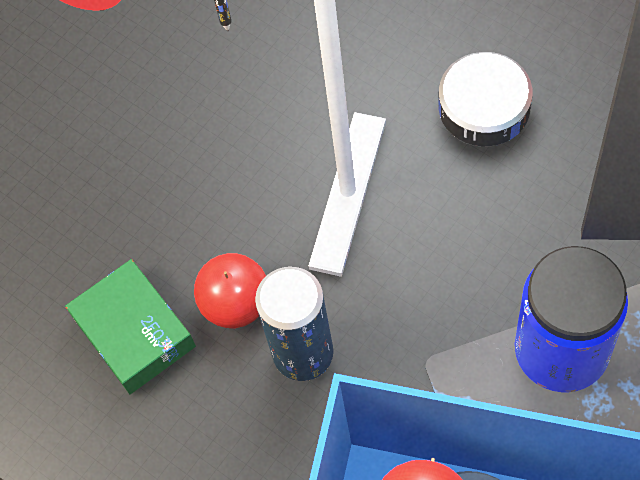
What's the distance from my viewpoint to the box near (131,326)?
about 1165 mm
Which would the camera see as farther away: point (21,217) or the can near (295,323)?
point (21,217)
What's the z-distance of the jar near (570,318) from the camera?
about 1027 mm
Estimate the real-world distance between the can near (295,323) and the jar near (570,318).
about 210 mm
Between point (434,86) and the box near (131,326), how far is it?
about 365 mm
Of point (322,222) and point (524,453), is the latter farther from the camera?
nope
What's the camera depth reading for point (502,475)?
about 1114 mm
